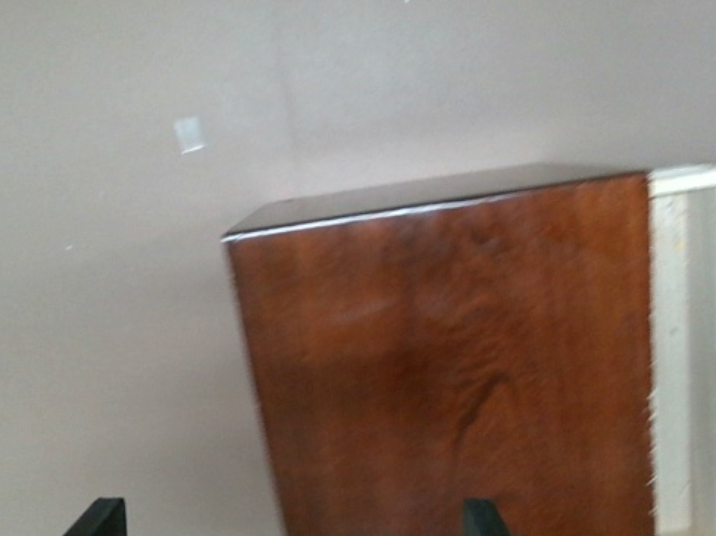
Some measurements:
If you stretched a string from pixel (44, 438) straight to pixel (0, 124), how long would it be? 325 millimetres
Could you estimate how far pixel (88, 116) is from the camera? 524 millimetres
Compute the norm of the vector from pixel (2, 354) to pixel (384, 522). 436 millimetres
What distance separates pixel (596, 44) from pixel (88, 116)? 467 millimetres
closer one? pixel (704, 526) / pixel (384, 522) Pixel (384, 522)
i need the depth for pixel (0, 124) 522 millimetres
